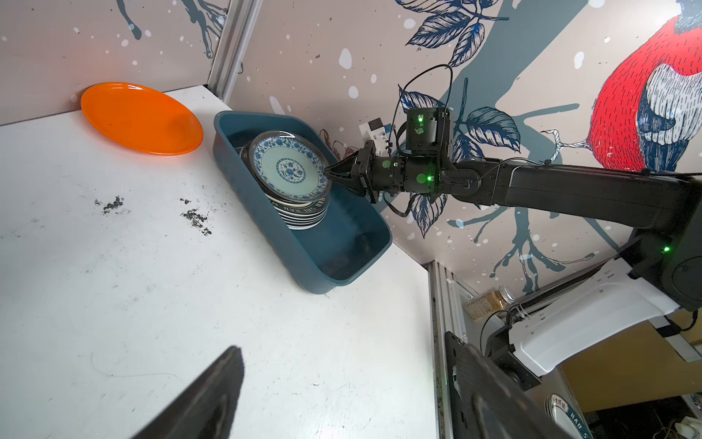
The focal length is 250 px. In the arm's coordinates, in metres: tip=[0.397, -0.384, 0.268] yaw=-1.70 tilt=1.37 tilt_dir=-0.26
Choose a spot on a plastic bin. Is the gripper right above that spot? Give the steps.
Plastic bin: at (327, 253)
Where the gripper would land: below the picture
Offset right in the picture ≈ 0.116 m
Offset up in the picture ≈ 0.282 m
Picture right, in the arm's axes = (cos(yaw), sin(yaw)) = (cos(-1.70), sin(-1.70)) = (-0.129, -0.992)
Picture up, in the arm's axes = (-sin(yaw), cos(yaw)) = (0.992, -0.129)
Move = offset right * picture right + offset up * picture up = 0.116 * (-0.129, -0.992) + 0.282 * (0.992, -0.129) = (0.265, -0.151) m
Target = tip + move = (0.397, -0.384) + (0.265, -0.151) = (0.662, -0.535) m
Length of the move = sqrt(0.265^2 + (-0.151)^2) = 0.305 m
Lined up (within 0.02 m)? 0.305 >= 0.02, so no
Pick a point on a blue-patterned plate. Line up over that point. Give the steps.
Blue-patterned plate: at (289, 163)
Where the gripper would land: below the picture
Offset right in the picture ≈ -0.018 m
Offset up in the picture ≈ 0.376 m
Picture right, in the arm's axes = (cos(yaw), sin(yaw)) = (cos(-1.70), sin(-1.70)) = (-0.129, -0.992)
Picture up, in the arm's axes = (-sin(yaw), cos(yaw)) = (0.992, -0.129)
Move = offset right * picture right + offset up * picture up = -0.018 * (-0.129, -0.992) + 0.376 * (0.992, -0.129) = (0.375, -0.031) m
Target = tip + move = (0.397, -0.384) + (0.375, -0.031) = (0.772, -0.415) m
Length of the move = sqrt(0.375^2 + (-0.031)^2) = 0.376 m
Lined up to begin with (within 0.02 m)? 0.376 >= 0.02, so no
